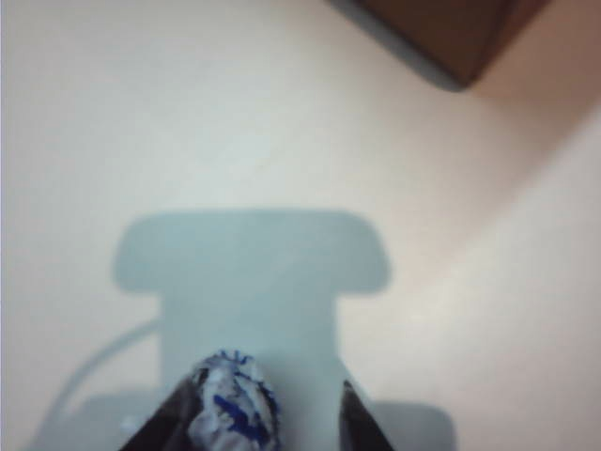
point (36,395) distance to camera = 13.7 centimeters
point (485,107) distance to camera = 12.8 centimeters
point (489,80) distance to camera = 12.9 centimeters
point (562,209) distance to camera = 12.2 centimeters
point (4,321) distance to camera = 14.1 centimeters
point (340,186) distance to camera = 13.1 centimeters
